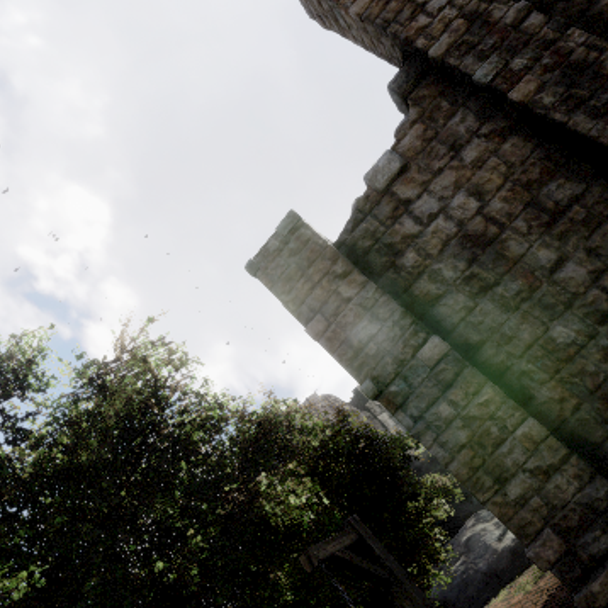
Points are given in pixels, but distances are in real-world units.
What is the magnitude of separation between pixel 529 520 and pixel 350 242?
4.87 meters

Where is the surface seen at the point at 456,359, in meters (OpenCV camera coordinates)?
(2.17, 0.78, 7.91)

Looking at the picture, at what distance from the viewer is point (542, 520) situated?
707cm

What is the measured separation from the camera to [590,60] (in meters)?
8.00

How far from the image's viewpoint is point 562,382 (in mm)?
7564

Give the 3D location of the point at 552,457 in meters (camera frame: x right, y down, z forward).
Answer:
(3.19, 1.97, 7.18)

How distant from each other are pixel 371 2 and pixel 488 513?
31.2 m

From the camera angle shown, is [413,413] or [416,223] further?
[416,223]

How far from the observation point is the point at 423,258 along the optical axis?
8.70 metres

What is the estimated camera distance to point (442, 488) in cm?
2753

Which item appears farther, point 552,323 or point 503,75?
point 503,75

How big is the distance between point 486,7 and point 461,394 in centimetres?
619

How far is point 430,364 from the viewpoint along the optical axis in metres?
7.97

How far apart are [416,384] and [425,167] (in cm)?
359

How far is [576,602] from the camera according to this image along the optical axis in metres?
6.70

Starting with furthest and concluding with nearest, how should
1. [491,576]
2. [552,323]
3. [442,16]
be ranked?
[491,576], [442,16], [552,323]

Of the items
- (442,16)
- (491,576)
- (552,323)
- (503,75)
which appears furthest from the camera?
(491,576)

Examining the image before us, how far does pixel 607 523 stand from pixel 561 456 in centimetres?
88

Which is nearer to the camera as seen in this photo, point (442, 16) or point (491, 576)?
point (442, 16)

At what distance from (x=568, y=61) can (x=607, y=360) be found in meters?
4.34

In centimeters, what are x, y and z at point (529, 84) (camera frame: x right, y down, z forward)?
(334, -328, 826)

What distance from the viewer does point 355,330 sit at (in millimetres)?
8609

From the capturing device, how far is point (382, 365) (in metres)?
8.31
